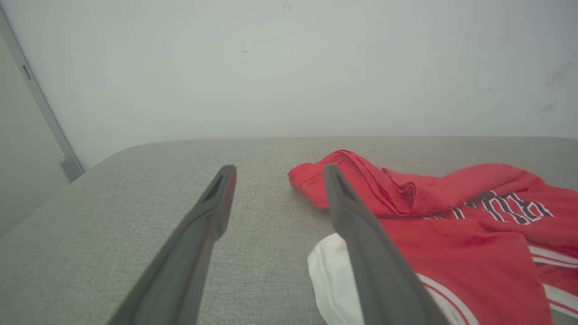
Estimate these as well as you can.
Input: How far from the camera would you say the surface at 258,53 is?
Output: 55.8 cm
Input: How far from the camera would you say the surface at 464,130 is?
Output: 64.7 cm
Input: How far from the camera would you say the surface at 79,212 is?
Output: 30.1 cm
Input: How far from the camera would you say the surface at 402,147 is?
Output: 41.6 cm
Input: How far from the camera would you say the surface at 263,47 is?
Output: 55.0 cm
